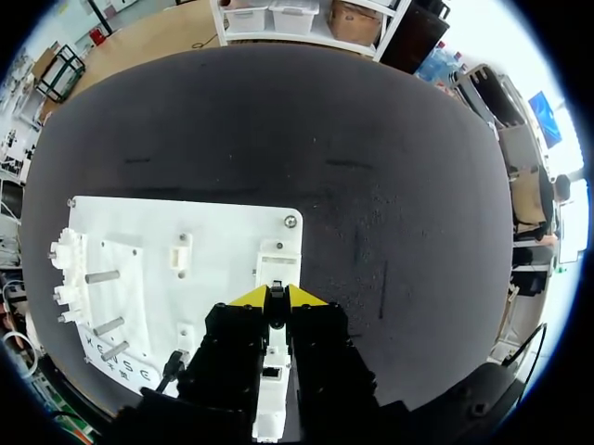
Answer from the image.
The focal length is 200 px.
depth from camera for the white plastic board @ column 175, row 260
~13.1 centimetres
